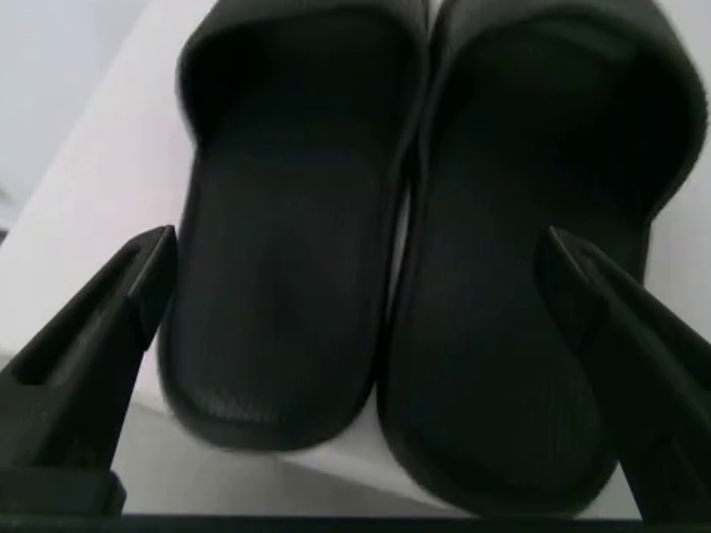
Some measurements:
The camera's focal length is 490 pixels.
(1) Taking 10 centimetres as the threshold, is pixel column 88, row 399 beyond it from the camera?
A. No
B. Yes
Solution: A.
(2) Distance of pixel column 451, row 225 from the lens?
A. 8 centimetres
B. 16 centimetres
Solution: B.
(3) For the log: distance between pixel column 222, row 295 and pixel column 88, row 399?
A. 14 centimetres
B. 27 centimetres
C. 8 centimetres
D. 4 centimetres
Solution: C.
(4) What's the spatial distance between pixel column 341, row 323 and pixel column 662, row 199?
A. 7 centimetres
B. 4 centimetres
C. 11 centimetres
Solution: C.
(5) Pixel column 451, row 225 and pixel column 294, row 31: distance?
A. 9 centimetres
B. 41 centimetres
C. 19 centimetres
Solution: A.
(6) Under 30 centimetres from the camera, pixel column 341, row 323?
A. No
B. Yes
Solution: B.
